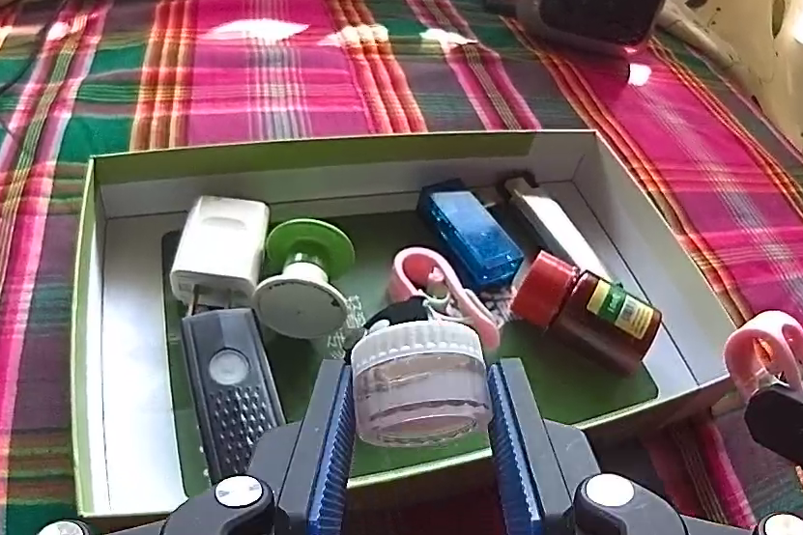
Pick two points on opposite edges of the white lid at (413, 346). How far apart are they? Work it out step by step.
Physical size ≈ 2.5 cm
Edge pixels: (351, 352), (479, 340)
Apparent size = sqrt((479 - 351)^2 + (352 - 340)^2) = 129 px
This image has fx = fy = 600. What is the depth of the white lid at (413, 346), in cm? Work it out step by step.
Depth = focal length * physical size / apparent size = 600 * 2.5 / 129 = 11.6 cm
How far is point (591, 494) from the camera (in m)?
0.076
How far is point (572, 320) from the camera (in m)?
0.223
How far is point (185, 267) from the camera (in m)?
0.206
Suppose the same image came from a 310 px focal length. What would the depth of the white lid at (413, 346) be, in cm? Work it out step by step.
Depth = focal length * physical size / apparent size = 310 * 2.5 / 129 = 6.0 cm
